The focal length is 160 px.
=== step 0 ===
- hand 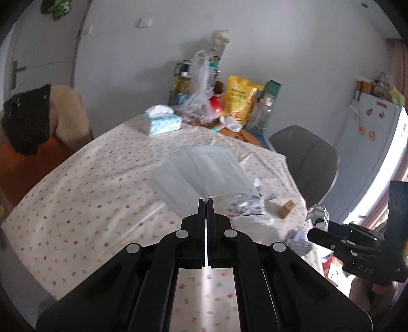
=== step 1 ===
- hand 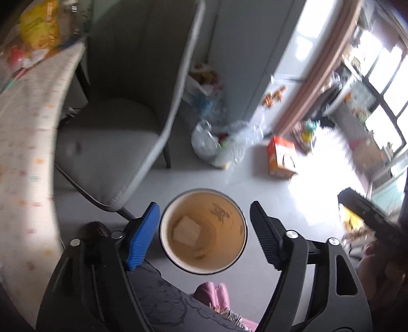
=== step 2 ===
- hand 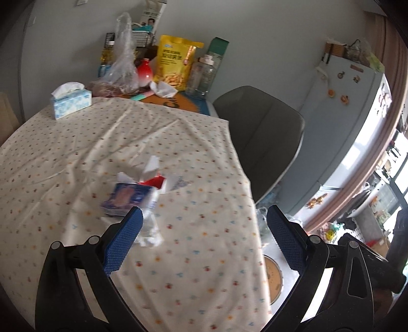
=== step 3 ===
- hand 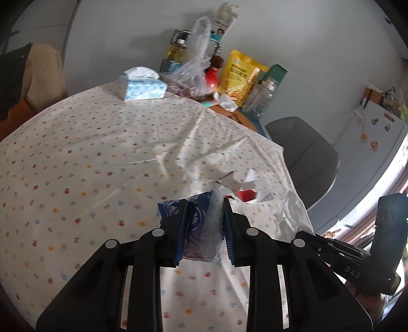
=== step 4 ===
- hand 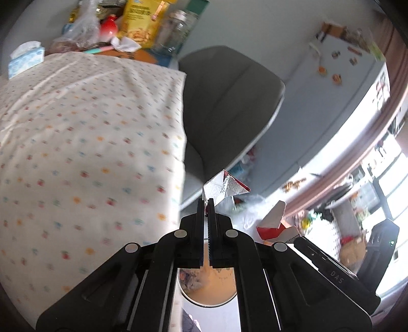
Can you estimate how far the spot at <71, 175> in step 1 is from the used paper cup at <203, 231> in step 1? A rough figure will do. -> Approximately 520 mm.
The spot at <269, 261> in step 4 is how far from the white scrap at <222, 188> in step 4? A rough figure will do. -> Roughly 90 mm.
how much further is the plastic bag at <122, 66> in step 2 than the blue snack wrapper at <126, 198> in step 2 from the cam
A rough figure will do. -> Roughly 296 mm.
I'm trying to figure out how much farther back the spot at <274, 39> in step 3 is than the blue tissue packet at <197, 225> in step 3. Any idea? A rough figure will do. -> I'd say 573 mm.
